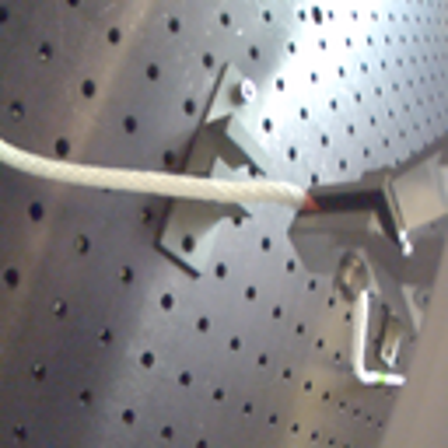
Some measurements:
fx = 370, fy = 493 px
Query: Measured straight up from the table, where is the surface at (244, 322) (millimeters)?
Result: 0 millimetres
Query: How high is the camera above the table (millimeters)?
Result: 168 millimetres
